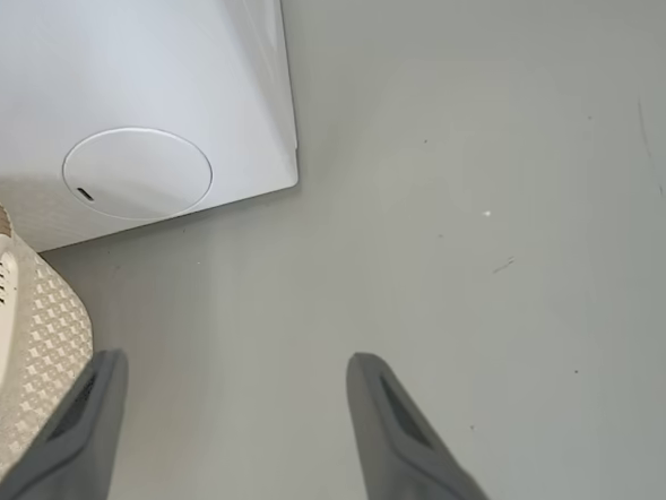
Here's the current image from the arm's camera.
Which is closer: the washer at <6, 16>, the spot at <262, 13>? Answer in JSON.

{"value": "washer at <6, 16>"}

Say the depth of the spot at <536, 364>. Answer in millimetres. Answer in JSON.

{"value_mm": 354}

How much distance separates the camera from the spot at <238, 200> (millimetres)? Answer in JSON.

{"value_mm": 447}

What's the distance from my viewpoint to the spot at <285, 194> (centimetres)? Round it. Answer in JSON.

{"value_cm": 44}

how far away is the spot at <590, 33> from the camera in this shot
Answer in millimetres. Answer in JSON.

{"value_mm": 451}

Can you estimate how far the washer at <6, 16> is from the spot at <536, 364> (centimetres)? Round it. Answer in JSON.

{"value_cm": 35}

